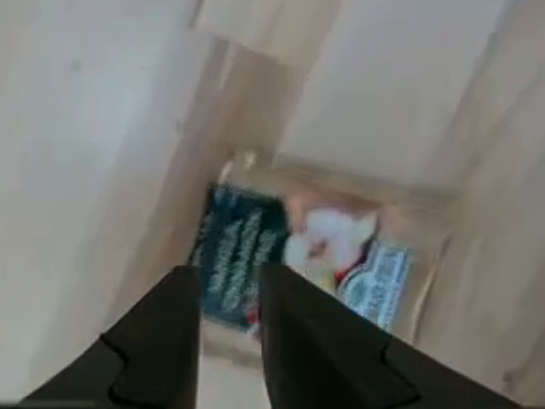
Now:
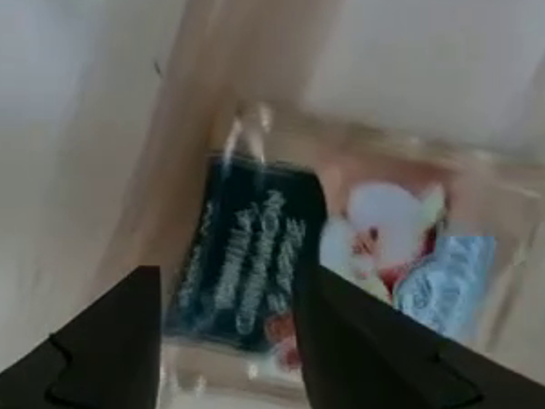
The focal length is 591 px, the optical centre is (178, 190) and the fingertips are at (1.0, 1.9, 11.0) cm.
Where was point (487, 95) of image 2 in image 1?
[408, 148]
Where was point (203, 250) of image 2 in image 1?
[201, 251]
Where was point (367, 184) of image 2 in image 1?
[320, 209]
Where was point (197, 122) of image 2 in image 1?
[201, 163]
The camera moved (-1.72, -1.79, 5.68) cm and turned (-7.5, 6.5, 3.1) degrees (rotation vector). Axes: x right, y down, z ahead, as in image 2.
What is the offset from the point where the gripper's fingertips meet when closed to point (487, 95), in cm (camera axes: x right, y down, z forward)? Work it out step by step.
Match in image 1: (408, 148)
Lens distortion: small
With the camera's turn undone = (408, 148) rotated by (7.5, -6.5, -3.1) degrees = (333, 62)
Parallax in x = 333 - 487 = -154 px
Pixels from centre = 333 - 178 = 155 px
Depth = (focal length × move right - pixels from centre × move ahead) / parallax = (591 × (-1.72) - 155 × 5.68) / (-154) = (-1016.52 - 880.4) / (-154) = -1896.92 / (-154) = 12.3 cm
Right of the camera = (x - centre x) × depth / focal length = (487 - 178) × 12.3 / 591 = 6.4 cm
Down from the camera = (y - centre y) × depth / focal length = (95 - 190) × 12.3 / 591 = -2.0 cm
From the fingertips = (right, down, depth) - fingertips = (6.4, -2.0, 12.3) - (1.0, 1.9, 11.0) = (5.4, -3.9, 1.3) cm
If I closed now, would that point be between the fingertips? no
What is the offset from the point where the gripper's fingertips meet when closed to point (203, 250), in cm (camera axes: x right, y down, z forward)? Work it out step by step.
Match in image 1: (201, 251)
Lens distortion: small
With the camera's turn undone = (201, 251) rotated by (7.5, -6.5, -3.1) degrees = (135, 174)
Parallax in y = 174 - 250 = -76 px
Pixels from centre = 174 - 190 = -16 px
Depth = (focal length × move down - pixels from centre × move ahead) / parallax = (591 × (-1.79) - (-16) × 5.68) / (-76) = (-1057.89 - (-90.88)) / (-76) = -967.01 / (-76) = 12.7 cm
Right of the camera = (x - centre x) × depth / focal length = (203 - 178) × 12.7 / 591 = 0.5 cm
Down from the camera = (y - centre y) × depth / focal length = (250 - 190) × 12.7 / 591 = 1.3 cm
From the fingertips = (right, down, depth) - fingertips = (0.5, 1.3, 12.7) - (1.0, 1.9, 11.0) = (-0.5, -0.6, 1.7) cm
If I closed now, would that point be between the fingertips? no
